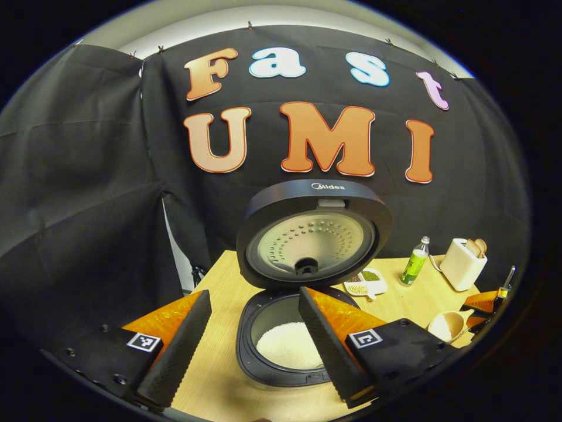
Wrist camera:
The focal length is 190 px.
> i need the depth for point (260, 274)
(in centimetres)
31.6 cm.
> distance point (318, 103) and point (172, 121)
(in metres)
0.702 m.
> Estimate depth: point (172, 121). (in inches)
28.6 in.
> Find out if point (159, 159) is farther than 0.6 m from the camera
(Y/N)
Y.
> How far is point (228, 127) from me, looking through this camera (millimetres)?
689 mm.
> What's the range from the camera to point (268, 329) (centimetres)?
32.6 cm.
